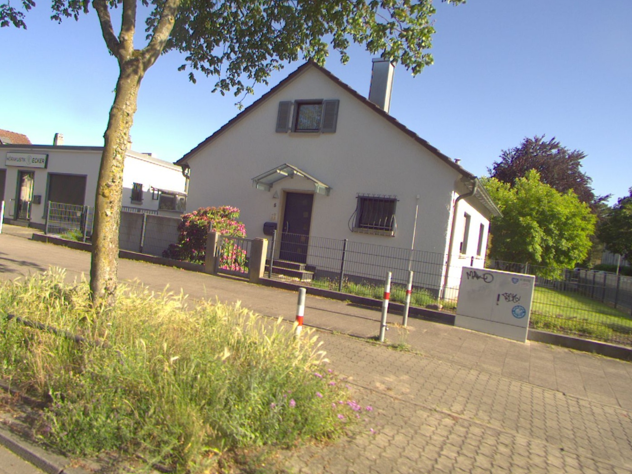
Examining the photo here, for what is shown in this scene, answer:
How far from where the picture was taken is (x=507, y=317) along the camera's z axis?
7.79m

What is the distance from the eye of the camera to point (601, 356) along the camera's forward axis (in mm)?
7431

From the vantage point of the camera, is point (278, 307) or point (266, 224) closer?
point (278, 307)

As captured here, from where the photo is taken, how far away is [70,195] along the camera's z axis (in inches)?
700

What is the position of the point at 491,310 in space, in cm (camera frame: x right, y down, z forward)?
(295, 120, 790)

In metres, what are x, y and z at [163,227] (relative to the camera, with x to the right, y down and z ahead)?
(-4.51, -0.27, 12.86)

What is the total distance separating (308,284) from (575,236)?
18138 millimetres

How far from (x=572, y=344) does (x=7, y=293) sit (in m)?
8.83

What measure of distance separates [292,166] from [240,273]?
11.5 feet

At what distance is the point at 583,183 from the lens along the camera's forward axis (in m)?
43.5

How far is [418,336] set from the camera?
23.4 feet

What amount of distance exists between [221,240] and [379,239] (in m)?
4.19

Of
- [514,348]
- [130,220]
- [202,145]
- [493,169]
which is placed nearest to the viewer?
[514,348]

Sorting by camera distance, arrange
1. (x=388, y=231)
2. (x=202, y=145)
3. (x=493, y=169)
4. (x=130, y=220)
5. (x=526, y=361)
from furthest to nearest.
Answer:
1. (x=493, y=169)
2. (x=202, y=145)
3. (x=130, y=220)
4. (x=388, y=231)
5. (x=526, y=361)

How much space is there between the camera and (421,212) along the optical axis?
11.7 m

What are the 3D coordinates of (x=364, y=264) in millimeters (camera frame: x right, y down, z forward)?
(1284, 706, 12253)

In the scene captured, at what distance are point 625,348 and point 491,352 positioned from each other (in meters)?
3.35

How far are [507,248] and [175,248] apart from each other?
19.0 m

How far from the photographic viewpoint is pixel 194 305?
7302mm

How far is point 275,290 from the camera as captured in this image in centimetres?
985

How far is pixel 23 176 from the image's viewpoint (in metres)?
19.3

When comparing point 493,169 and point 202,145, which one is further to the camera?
point 493,169

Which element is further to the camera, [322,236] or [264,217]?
[264,217]
